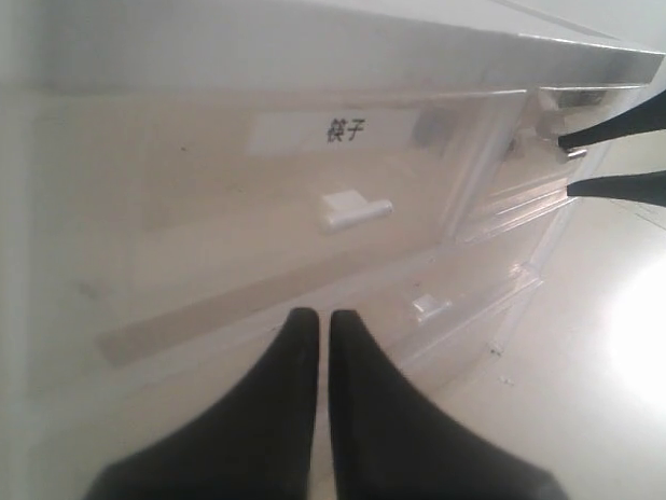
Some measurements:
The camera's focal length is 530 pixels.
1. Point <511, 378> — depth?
36cm.
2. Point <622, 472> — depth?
31cm.
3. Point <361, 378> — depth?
8cm.
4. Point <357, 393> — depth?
8cm.
